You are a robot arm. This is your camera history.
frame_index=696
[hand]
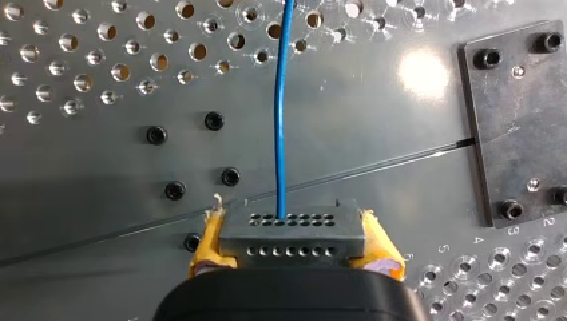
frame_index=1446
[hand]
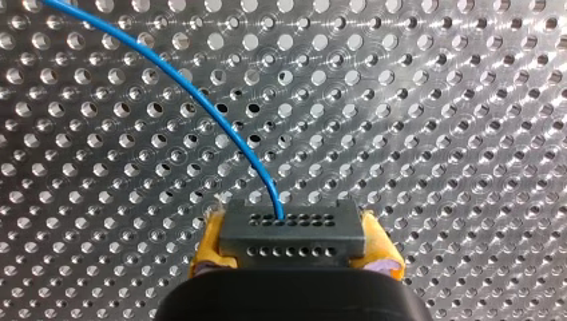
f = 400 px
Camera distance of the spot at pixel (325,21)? roughly 22.8 cm
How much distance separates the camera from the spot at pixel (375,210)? roughly 27.6 cm
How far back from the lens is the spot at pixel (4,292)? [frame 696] roughly 22.5 cm
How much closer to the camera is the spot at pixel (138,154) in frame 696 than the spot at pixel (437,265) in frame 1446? 8.4 cm
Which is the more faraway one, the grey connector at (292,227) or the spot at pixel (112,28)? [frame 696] the spot at pixel (112,28)
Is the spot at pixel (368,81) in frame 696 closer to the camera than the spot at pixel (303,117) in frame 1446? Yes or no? yes
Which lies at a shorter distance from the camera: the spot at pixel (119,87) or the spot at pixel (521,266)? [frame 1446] the spot at pixel (119,87)
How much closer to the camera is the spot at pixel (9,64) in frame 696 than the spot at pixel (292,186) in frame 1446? 6.8 cm
